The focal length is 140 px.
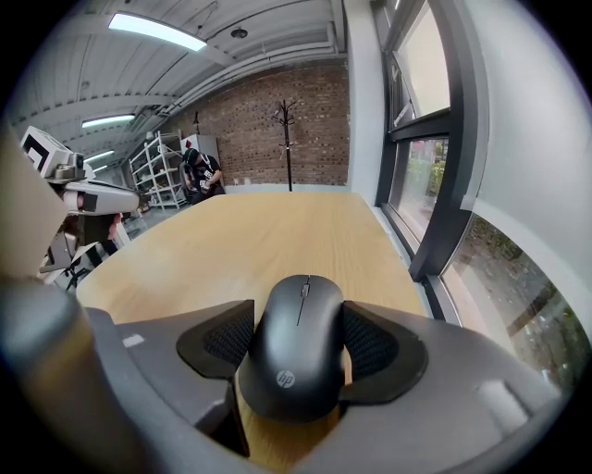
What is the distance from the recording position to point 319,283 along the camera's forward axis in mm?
101

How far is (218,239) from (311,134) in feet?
8.012

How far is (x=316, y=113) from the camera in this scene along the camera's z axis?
1.800 m

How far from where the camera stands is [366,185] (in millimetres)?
1212

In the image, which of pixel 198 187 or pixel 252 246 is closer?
pixel 252 246

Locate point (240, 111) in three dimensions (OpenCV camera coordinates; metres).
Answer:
(-1.090, -2.301, 2.017)

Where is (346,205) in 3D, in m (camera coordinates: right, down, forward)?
(0.122, -0.070, 0.337)

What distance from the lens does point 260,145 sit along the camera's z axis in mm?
2317

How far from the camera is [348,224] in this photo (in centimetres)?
25.1

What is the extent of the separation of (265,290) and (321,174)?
247.9cm

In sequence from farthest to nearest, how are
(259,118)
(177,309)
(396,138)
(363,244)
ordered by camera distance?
(259,118) → (396,138) → (363,244) → (177,309)

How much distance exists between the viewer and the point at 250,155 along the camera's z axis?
2456mm

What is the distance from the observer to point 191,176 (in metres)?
1.621

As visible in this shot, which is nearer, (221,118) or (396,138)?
(396,138)

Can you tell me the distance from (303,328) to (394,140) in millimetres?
1332

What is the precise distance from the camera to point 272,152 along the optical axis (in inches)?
91.92

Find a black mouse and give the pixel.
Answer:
[297,347]

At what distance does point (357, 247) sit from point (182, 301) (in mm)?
232
